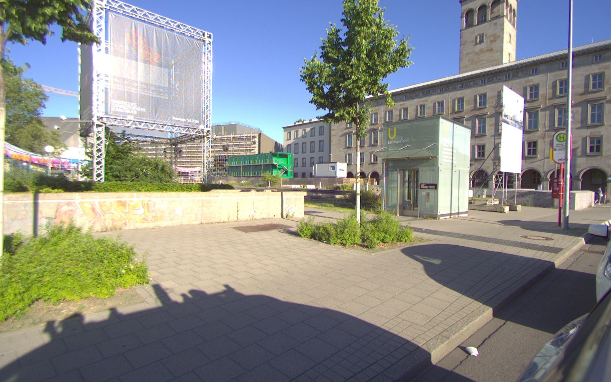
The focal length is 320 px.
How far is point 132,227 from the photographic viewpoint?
819cm

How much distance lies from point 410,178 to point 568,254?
9.53 metres

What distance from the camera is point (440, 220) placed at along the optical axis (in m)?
12.6

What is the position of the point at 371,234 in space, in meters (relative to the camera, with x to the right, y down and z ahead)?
(1.60, 1.04, 7.26)

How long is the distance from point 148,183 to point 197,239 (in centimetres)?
797

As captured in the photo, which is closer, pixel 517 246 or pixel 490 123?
pixel 517 246

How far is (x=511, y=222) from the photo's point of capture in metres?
12.9

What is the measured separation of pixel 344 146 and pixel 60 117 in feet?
216

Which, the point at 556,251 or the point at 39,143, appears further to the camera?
the point at 39,143

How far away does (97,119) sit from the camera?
14306 millimetres

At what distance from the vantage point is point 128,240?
6.70 metres

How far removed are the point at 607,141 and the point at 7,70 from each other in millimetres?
58124

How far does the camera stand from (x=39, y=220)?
22.9ft

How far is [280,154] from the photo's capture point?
78.0 meters

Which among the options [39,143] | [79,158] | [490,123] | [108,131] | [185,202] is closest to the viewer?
[185,202]

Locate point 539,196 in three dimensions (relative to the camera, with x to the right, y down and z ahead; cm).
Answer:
(1832, 69, 2430)

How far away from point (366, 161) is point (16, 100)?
67.3m

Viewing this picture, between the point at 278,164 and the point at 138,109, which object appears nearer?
the point at 138,109

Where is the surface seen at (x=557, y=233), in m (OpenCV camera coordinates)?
(7.72, 1.33, 9.53)

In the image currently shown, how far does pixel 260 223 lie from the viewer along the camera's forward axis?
9698 millimetres

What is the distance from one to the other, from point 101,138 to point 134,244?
11.6 metres

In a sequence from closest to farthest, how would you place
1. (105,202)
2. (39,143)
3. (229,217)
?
(105,202) → (229,217) → (39,143)

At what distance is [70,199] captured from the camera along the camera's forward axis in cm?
734
